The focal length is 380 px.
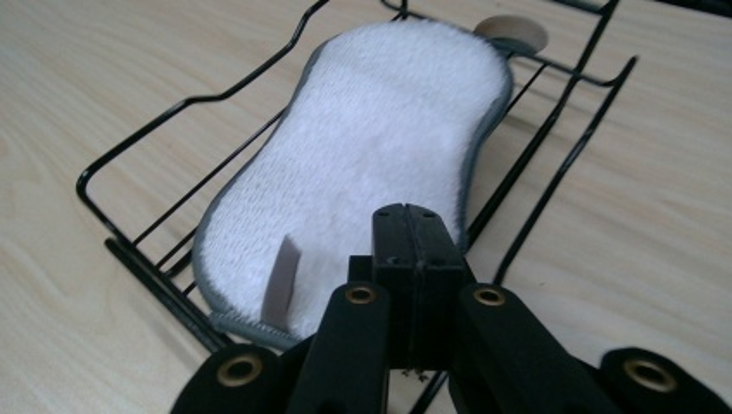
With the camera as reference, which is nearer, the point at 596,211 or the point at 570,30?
the point at 596,211

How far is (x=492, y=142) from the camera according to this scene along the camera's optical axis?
20.4 centimetres

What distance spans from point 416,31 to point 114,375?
199 mm

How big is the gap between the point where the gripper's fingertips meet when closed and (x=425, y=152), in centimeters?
4.7

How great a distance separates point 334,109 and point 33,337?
0.17 m

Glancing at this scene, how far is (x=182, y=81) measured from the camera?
25.4 centimetres

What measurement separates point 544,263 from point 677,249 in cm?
5.9

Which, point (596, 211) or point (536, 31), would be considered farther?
point (536, 31)

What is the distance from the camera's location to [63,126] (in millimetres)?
241

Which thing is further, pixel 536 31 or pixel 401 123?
pixel 536 31

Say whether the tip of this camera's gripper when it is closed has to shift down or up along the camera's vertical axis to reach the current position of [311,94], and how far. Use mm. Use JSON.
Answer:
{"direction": "up", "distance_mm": 56}

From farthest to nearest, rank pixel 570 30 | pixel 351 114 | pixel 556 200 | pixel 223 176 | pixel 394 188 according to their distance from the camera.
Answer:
1. pixel 570 30
2. pixel 223 176
3. pixel 556 200
4. pixel 351 114
5. pixel 394 188

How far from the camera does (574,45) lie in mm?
242

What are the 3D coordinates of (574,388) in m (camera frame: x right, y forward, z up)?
(0.027, 0.048, -0.024)

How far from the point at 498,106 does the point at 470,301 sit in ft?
0.37

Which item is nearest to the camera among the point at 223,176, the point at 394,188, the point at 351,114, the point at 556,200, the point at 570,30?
the point at 394,188

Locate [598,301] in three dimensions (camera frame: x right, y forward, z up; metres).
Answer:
(0.097, 0.156, -0.039)

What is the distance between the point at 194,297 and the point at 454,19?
24.5cm

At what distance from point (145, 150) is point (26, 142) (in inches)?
3.32

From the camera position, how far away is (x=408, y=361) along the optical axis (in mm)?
78

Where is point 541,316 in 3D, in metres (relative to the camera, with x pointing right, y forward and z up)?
(0.073, 0.154, -0.045)

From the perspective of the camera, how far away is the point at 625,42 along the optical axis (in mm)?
240

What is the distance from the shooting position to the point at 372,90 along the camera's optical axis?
16.3cm

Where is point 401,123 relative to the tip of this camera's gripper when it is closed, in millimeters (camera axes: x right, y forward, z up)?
(6, 44, 41)

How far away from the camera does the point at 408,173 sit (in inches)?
5.53

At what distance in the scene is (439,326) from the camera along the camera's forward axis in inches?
2.99

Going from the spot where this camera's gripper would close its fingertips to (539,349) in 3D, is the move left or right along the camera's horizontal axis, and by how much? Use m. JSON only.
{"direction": "right", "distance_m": 0.017}
